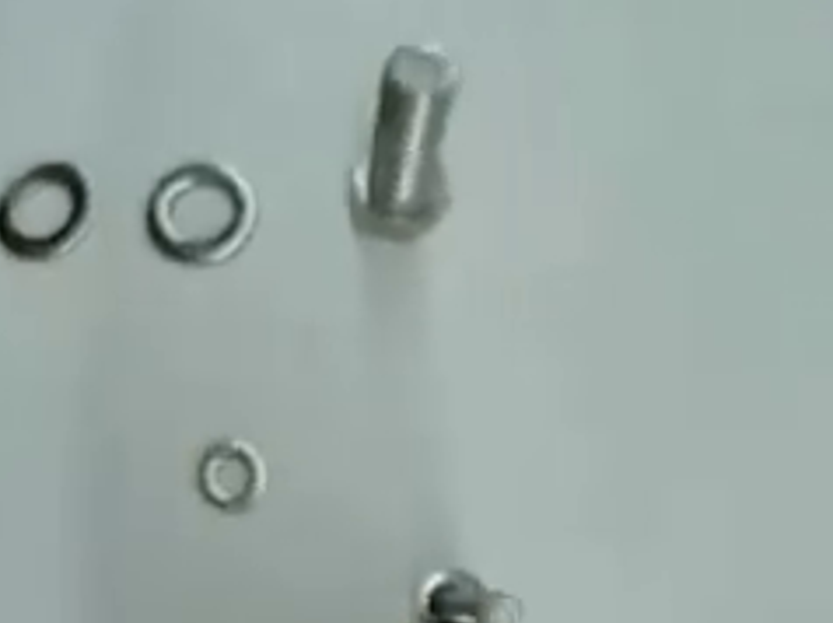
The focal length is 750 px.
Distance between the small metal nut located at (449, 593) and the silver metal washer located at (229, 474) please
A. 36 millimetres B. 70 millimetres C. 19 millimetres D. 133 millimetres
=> B.
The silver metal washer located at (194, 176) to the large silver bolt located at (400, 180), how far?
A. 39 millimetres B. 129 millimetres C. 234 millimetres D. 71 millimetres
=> D.
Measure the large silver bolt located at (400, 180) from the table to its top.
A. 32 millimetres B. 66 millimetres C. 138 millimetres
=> B.
